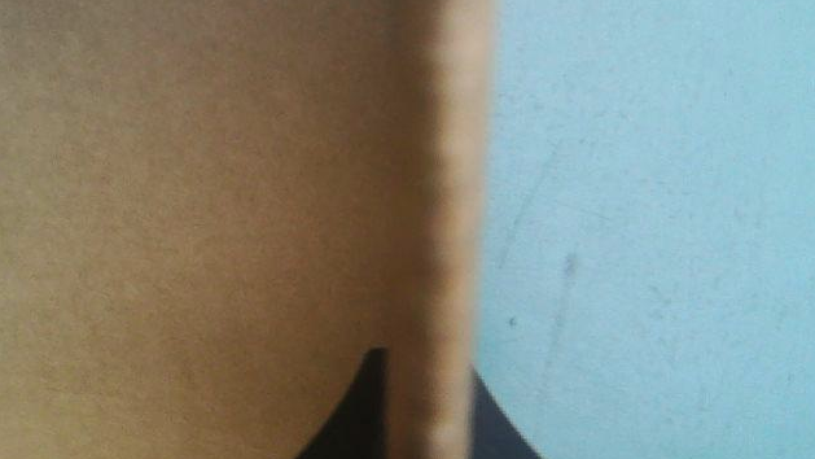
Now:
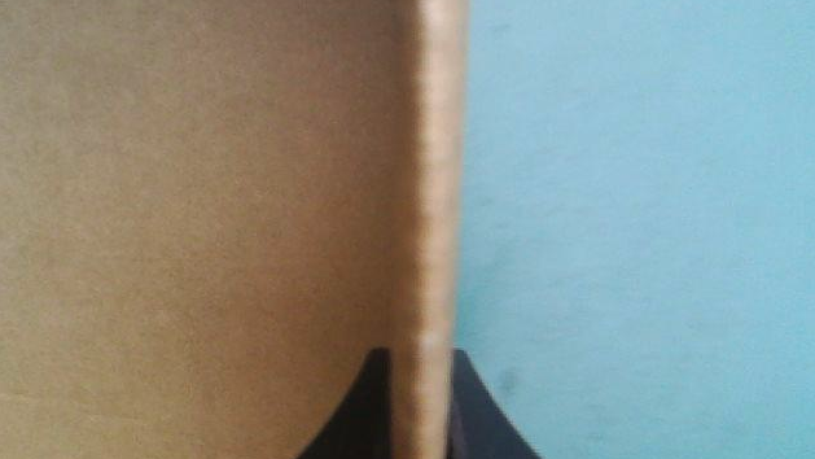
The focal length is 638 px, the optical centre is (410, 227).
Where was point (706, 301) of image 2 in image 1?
[737, 196]
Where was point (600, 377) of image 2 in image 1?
[642, 264]
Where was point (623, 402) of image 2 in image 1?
[664, 286]
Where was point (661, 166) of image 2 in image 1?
[693, 76]
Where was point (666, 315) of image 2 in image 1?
[701, 208]
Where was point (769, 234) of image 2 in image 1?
[791, 136]
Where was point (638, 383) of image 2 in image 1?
[677, 269]
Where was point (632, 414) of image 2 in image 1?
[673, 297]
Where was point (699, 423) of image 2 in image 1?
[733, 306]
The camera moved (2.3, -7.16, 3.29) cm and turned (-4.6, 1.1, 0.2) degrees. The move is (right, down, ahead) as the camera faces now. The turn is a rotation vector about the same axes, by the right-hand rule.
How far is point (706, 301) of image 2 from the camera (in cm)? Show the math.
Match in image 1: (737, 196)
Lens distortion: small
Corrected for the turn = (737, 196) rotated by (4.6, -1.1, -0.2) degrees = (724, 144)
Disparity in y = 144 - 301 = -157 px
Pixels from centre = 144 - 227 = -83 px
Depth = (focal length × move down - pixels from centre × move ahead) / disparity = (638 × (-7.16) - (-83) × 3.29) / (-157) = (-4568.08 - (-273.07)) / (-157) = -4295.01 / (-157) = 27.4 cm
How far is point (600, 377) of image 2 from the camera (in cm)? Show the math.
Match in image 1: (642, 264)
Lens distortion: small
Corrected for the turn = (642, 264) rotated by (4.6, -1.1, -0.2) degrees = (628, 212)
Disparity in y = 212 - 377 = -165 px
Pixels from centre = 212 - 227 = -15 px
Depth = (focal length × move down - pixels from centre × move ahead) / disparity = (638 × (-7.16) - (-15) × 3.29) / (-165) = (-4568.08 - (-49.35)) / (-165) = -4518.73 / (-165) = 27.4 cm
